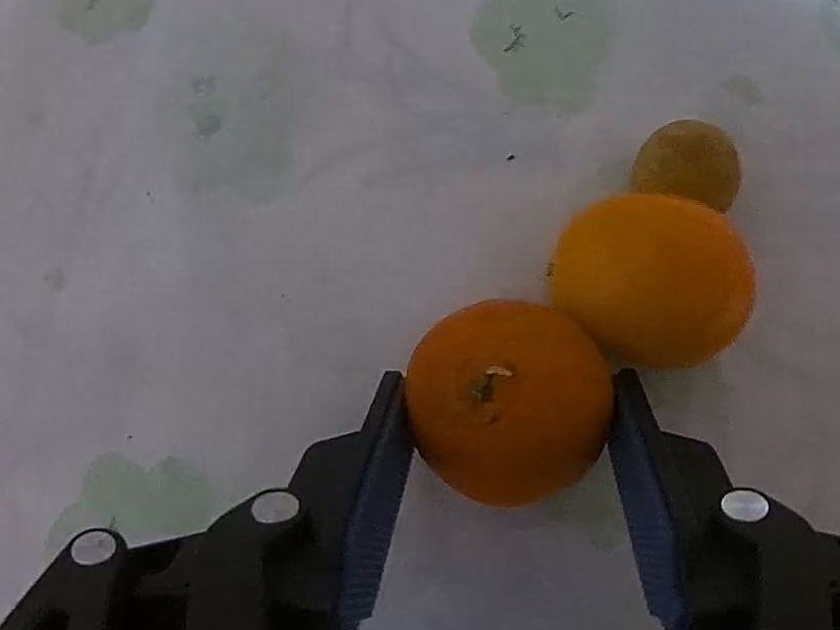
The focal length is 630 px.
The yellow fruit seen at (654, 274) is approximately 4 cm in width.
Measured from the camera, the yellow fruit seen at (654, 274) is 12 cm away.
